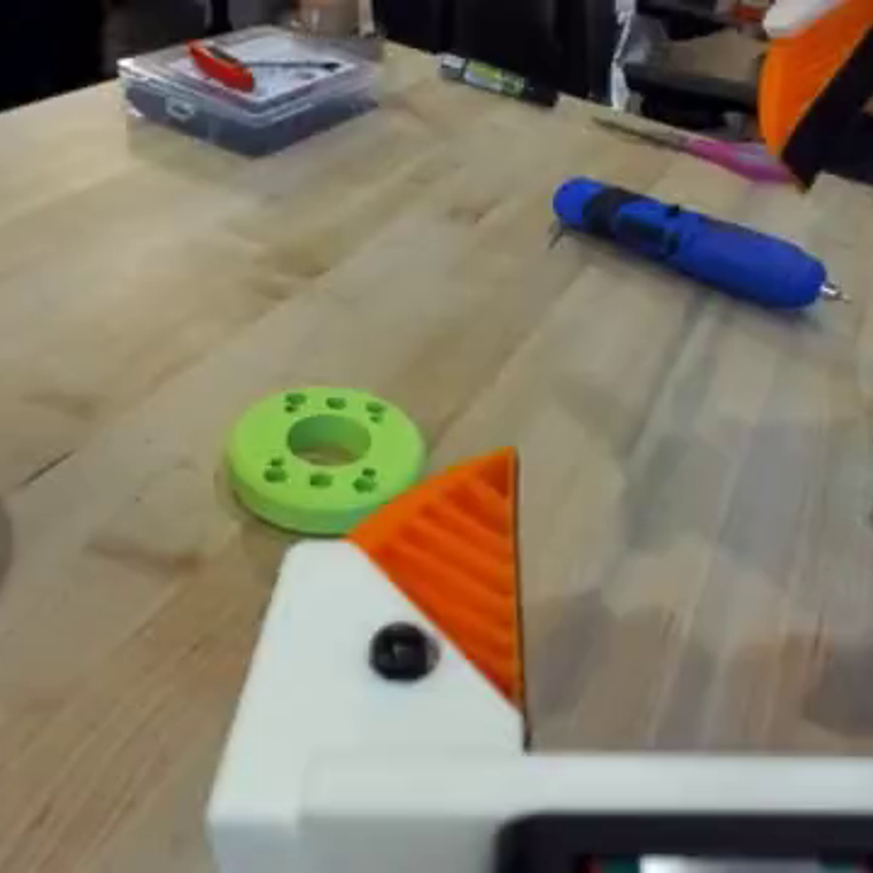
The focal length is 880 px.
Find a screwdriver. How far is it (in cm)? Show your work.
Pixel: (752, 265)
Edge pixels: (553, 199), (843, 296)
Span in the image = sqrt((843 - 553)**2 + (296 - 199)**2) = 306 px
Actual span ~ 22.9 cm
Depth = focal length * actual span / span in the image = 880 * 22.9 / 306 = 65.9 cm
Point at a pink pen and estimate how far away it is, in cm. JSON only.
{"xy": [743, 158], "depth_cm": 85.3}
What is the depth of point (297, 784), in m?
0.106
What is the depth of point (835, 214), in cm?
80.5
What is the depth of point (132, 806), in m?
0.276
